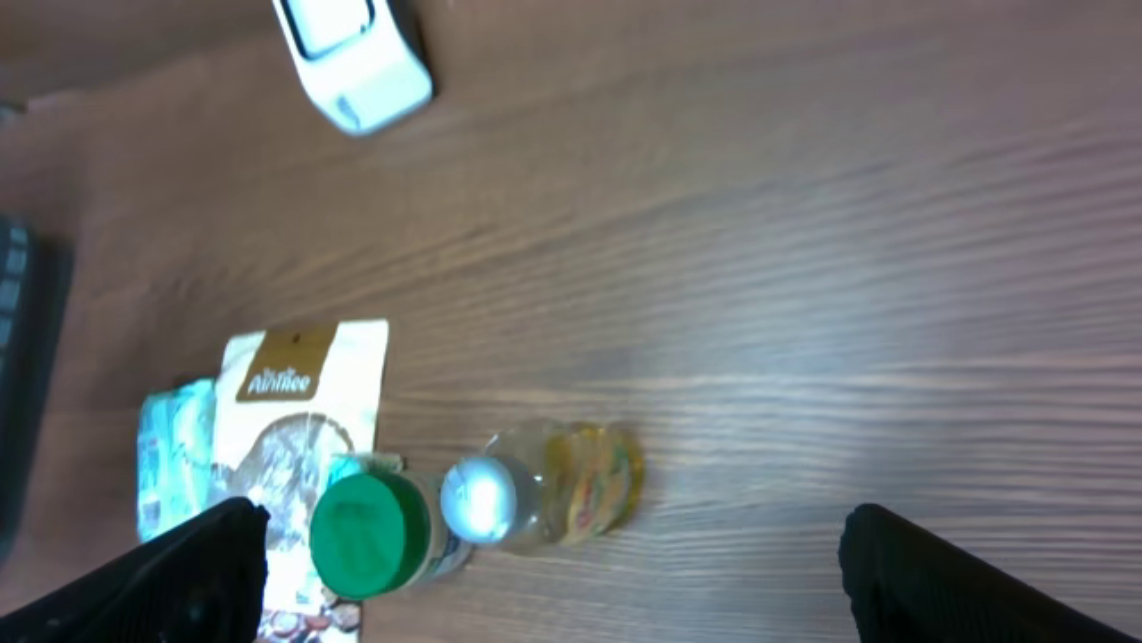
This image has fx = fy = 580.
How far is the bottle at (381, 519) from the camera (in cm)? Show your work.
Real span ≈ 6.4 cm
Edges: (367, 473), (401, 586)
Span in pixels = √((401 - 367)² + (586 - 473)²) = 118 px
Depth = focal length × real span / span in pixels = 580 × 6.4 / 118 = 31.5 cm
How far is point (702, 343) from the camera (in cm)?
35.5
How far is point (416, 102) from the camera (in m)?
0.471
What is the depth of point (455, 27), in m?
0.484
